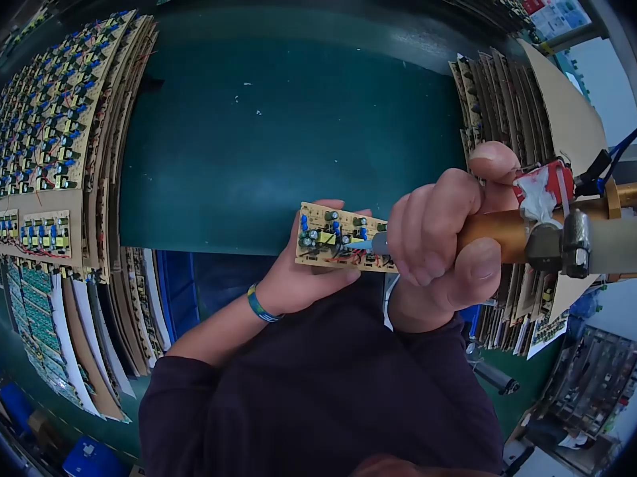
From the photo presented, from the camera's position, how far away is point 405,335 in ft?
0.956

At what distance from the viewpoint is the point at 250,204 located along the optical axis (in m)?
0.302

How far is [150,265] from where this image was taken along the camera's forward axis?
64.8cm

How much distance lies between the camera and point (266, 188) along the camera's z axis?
30.4cm

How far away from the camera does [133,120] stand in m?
0.259

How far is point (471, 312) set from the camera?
3.189 ft

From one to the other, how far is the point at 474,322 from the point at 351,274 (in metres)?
1.104

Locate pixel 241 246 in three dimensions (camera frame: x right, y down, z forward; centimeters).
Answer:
(-10.1, 1.0, 31.1)

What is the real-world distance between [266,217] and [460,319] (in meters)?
0.322

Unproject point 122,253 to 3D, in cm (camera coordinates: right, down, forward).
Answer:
(-55.3, 4.6, 53.0)

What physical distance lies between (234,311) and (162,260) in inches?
21.55

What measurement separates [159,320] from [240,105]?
0.737 metres

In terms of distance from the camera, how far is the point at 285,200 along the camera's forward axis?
309 millimetres

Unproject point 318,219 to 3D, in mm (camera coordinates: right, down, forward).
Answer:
(0, -20, 248)

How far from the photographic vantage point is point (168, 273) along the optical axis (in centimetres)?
71.7

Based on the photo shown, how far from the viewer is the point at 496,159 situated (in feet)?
0.229
